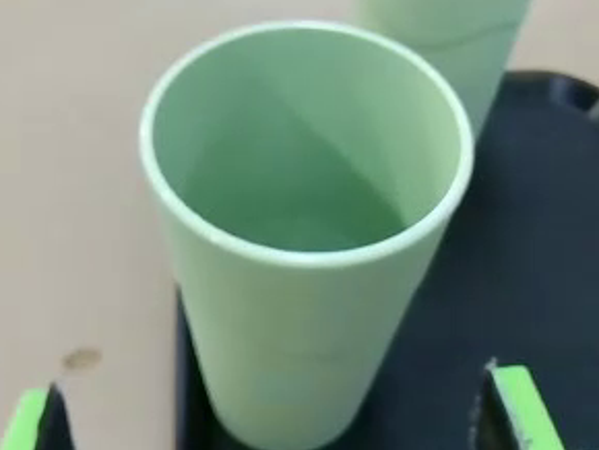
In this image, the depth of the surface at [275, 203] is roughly 26.8 cm.
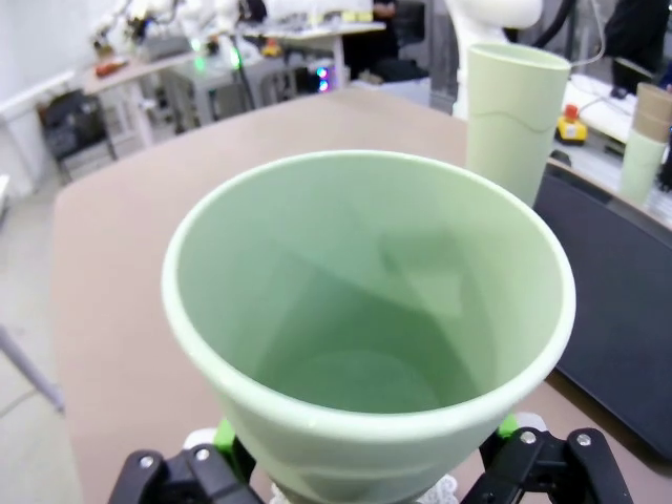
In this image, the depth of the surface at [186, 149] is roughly 52.8 cm.
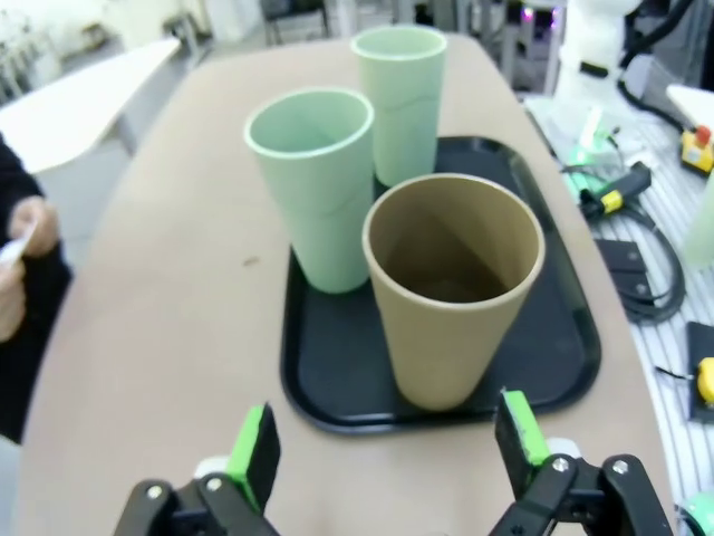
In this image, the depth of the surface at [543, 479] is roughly 8.2 cm.
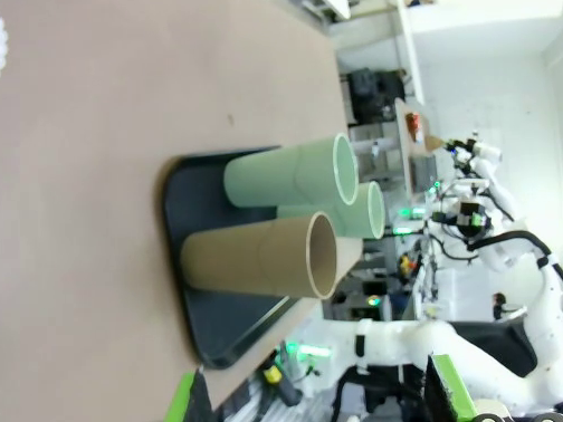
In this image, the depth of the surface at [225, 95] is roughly 55.5 cm.
